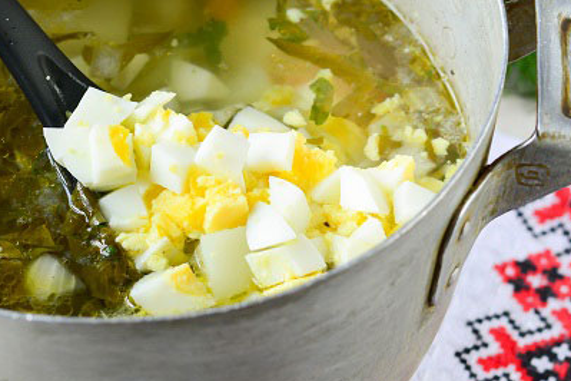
lens-to-pot rim distance:
49.2 cm.
lens-to-egg white piece at pixel (285,262) distance:
56.3 cm.
